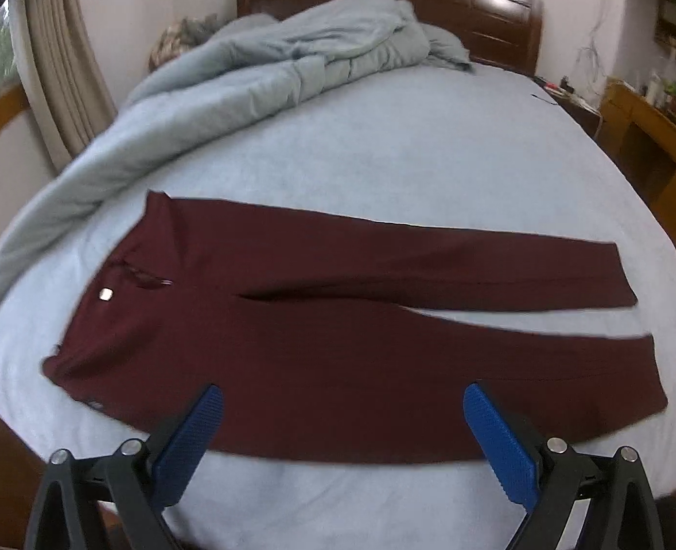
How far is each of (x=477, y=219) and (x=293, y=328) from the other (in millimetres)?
355

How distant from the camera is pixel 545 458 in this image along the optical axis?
0.188ft

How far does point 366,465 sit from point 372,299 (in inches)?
7.84

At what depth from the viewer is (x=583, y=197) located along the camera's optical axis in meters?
0.523

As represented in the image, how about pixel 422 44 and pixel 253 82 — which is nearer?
pixel 253 82

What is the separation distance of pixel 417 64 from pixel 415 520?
151.3 centimetres

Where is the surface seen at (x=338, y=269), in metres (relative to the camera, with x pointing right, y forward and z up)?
(0.001, 0.395, 0.007)

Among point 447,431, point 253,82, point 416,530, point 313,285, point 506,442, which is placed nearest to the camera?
point 506,442

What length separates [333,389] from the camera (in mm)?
296

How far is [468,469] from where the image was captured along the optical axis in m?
0.240

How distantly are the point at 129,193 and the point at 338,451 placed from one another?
2.173 feet

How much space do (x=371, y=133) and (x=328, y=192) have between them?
10.38 inches

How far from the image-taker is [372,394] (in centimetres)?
29.3

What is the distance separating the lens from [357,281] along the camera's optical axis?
0.375m

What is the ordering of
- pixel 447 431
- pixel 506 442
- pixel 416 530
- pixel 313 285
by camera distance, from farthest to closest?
pixel 313 285
pixel 447 431
pixel 416 530
pixel 506 442

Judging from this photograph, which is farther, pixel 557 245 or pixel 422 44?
pixel 422 44

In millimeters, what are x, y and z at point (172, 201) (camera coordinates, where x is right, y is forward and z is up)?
(-297, 471, 137)

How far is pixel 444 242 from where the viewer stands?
43.2cm

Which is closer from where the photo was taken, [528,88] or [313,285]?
[313,285]

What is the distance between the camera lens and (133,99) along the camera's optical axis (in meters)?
0.768

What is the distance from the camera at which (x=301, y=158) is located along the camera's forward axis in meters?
0.593

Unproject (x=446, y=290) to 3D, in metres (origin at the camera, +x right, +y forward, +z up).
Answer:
(0.142, 0.376, -0.019)

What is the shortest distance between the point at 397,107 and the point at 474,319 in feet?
2.298
